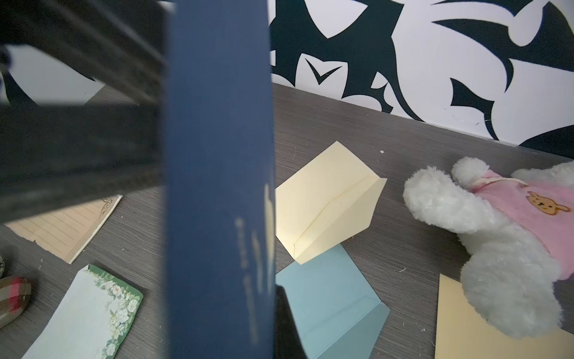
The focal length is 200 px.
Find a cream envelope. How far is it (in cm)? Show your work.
Pixel: (326, 201)
Endpoints: (279, 240), (371, 169)
Span in the image = sqrt((371 - 279)^2 + (240 - 169)^2) = 116 px
Physical span ≈ 21.7 cm
Depth = focal length * physical span / span in the image = 200 * 21.7 / 116 = 37.4 cm
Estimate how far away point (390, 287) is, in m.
0.298
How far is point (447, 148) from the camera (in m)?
0.408
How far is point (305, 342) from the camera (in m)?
0.272
